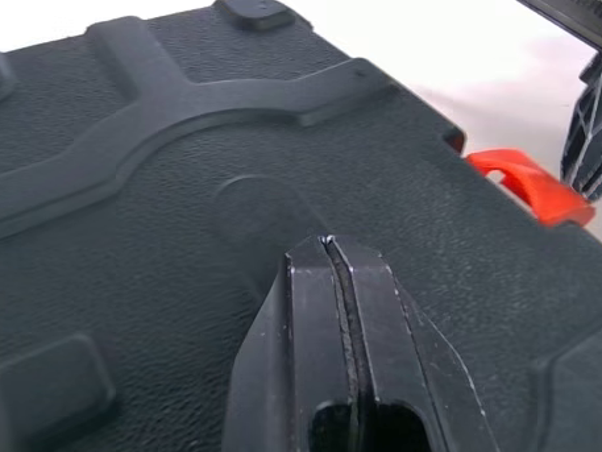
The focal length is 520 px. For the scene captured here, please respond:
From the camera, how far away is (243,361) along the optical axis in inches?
2.70

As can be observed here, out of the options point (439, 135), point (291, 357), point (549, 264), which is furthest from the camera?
point (439, 135)

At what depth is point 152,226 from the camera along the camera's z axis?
0.362 ft

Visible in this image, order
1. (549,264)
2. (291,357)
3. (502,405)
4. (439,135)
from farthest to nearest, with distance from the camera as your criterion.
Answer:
(439,135) → (549,264) → (502,405) → (291,357)

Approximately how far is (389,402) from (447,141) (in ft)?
0.321

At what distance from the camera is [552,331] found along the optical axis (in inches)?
4.16

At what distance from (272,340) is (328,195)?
2.25 inches

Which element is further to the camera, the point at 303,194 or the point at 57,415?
the point at 303,194

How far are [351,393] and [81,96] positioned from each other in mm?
110

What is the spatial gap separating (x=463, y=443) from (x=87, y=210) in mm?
88

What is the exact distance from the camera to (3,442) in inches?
3.22

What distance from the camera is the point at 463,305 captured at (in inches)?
4.22

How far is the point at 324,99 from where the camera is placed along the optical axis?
0.141m

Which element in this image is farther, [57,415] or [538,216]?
[538,216]

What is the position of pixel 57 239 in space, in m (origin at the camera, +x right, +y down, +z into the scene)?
(-0.051, 0.003, 0.106)

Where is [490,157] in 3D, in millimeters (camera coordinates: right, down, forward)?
(50, -18, 139)

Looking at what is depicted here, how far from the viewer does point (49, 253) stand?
0.105m

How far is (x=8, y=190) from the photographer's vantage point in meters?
0.112

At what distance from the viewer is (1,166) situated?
117mm

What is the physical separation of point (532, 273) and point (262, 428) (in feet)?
0.262

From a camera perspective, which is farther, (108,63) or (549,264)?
(108,63)

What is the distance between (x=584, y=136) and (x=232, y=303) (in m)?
0.129

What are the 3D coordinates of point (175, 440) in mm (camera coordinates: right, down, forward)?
(-20, 35, 83)
